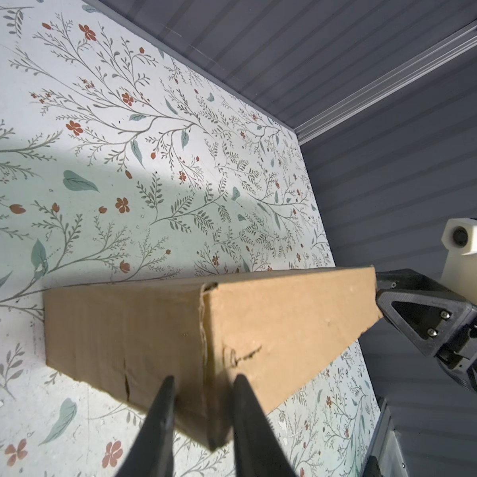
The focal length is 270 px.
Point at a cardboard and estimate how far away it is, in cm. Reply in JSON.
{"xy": [268, 325], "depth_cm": 11.4}
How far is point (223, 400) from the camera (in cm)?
8.7
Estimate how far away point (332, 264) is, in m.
0.687
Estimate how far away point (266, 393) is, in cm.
10.8
